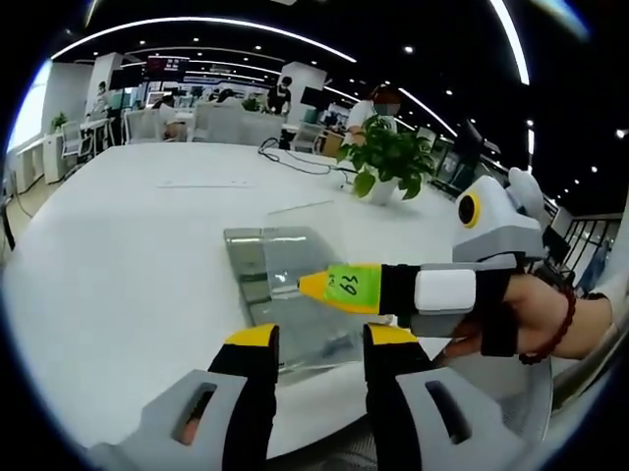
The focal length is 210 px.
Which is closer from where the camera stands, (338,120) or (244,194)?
(244,194)

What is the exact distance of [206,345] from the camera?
0.585ft

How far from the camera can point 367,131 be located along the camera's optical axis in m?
0.69

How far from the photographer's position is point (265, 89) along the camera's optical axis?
4.75 meters

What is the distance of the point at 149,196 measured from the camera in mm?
366

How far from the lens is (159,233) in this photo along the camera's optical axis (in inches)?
11.42

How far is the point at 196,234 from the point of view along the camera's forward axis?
1.059 ft

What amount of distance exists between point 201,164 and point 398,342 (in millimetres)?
759

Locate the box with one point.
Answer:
[266, 285]

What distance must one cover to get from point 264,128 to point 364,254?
1.03 m

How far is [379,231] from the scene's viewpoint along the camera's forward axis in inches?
21.83

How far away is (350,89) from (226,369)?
6241mm

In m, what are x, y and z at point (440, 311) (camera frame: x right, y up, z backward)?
(0.058, -0.037, -0.082)

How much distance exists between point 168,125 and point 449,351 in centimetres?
238.3

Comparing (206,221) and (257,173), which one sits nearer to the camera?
(206,221)

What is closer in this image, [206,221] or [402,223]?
[206,221]

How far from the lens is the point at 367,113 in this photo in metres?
1.47

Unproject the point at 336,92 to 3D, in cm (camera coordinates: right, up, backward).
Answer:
(46.5, 395.2, -477.3)
